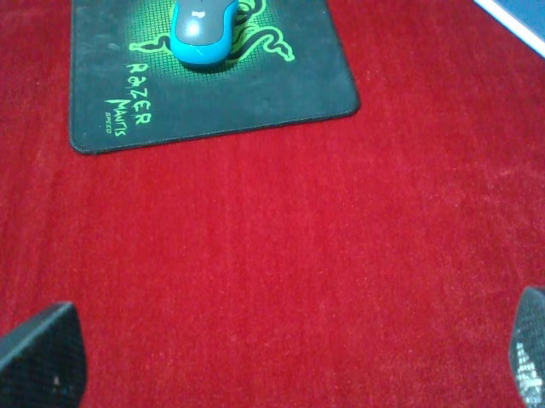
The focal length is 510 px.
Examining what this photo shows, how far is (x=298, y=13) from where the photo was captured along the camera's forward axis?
508mm

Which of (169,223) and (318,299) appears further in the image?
(169,223)

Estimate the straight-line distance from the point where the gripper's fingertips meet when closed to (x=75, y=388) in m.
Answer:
0.05

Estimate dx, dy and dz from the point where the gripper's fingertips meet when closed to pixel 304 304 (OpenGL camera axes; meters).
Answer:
(0.015, -0.039, -0.238)

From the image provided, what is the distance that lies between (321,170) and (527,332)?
12.42 inches

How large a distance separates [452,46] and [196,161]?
0.27m

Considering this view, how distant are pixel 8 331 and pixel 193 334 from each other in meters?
0.12

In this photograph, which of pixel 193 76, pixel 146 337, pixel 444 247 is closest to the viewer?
pixel 146 337

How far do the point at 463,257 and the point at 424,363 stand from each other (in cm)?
8.6

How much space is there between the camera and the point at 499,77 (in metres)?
0.47

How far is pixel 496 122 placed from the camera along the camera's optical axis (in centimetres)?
44.4

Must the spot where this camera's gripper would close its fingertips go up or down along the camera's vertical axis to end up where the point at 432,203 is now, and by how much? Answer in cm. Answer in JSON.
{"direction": "up", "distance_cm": 3.3}

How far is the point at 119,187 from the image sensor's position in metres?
0.41

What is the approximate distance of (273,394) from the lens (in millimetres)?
332

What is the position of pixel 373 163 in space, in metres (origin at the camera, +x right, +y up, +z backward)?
(0.077, 0.035, -0.422)

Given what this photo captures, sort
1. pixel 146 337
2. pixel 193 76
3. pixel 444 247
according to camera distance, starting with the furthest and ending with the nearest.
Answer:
pixel 193 76 > pixel 444 247 > pixel 146 337

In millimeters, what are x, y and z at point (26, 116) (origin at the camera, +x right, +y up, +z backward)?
(-214, 77, -443)

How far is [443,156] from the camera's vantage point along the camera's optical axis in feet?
1.40

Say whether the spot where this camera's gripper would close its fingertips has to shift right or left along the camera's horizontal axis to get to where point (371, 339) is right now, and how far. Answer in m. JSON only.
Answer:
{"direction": "right", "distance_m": 0.059}

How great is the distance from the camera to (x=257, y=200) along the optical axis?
40.3 centimetres

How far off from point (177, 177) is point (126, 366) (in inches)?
12.80

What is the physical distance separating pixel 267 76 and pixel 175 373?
26.6 cm

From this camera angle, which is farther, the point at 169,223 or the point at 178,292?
the point at 169,223

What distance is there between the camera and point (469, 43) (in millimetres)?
492

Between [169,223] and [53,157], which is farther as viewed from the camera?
[53,157]

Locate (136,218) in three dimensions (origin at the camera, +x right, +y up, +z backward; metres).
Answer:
(-0.108, -0.009, -0.394)

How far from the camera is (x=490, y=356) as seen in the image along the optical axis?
113 millimetres
